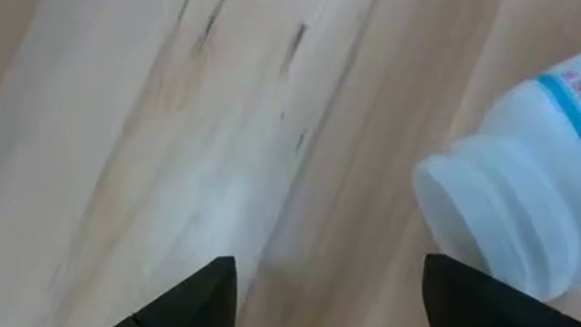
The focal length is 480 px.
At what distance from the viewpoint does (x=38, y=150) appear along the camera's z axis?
0.145m

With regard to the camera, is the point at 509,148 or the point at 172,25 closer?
the point at 509,148

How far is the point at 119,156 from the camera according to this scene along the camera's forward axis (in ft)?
0.466

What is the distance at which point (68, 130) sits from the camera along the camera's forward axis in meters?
0.145

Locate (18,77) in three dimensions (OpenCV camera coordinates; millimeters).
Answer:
(-86, -27, 150)

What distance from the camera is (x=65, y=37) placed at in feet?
0.494

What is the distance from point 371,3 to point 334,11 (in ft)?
0.036

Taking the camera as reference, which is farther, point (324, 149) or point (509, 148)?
point (324, 149)

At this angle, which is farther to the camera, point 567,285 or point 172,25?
point 172,25

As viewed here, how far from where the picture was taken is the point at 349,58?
0.461 feet

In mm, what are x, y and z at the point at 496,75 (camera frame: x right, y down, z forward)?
(58, -24, 135)

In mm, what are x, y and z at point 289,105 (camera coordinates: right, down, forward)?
(0, -17, 140)

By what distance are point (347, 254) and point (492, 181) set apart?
0.049 meters

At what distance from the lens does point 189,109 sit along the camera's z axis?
143 mm

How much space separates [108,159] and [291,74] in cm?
6.0

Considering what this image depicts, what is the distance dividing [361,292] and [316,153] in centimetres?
4.0

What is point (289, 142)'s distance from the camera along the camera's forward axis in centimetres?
13.8

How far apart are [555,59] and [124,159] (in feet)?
0.415

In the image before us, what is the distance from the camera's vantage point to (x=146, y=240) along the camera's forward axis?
0.450 ft

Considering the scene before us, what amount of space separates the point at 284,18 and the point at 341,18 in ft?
0.056

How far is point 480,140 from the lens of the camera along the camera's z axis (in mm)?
101
